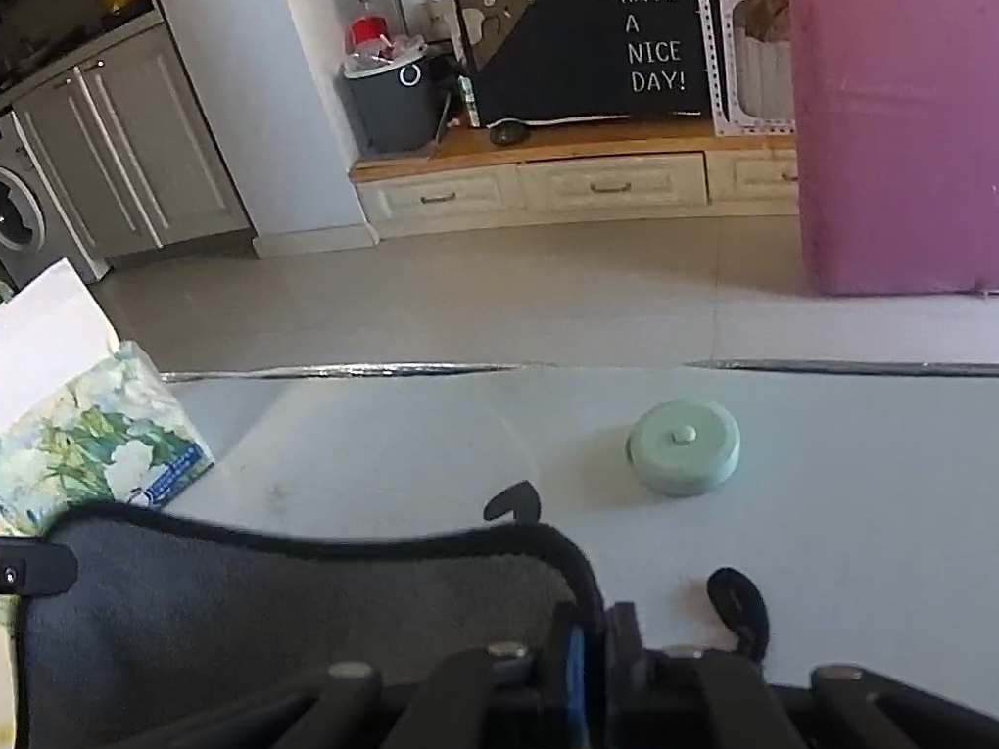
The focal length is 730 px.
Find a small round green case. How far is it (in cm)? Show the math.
Location: (685, 448)
Edge pixels: (626, 448), (740, 448)
Apparent span = 740 - 626 = 114 px
Physical span: about 5.2 cm
Distance = focal length * physical span / apparent span = 730 * 5.2 / 114 = 33.3 cm
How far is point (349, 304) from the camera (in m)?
1.842
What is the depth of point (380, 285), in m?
1.874
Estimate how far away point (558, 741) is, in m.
0.088
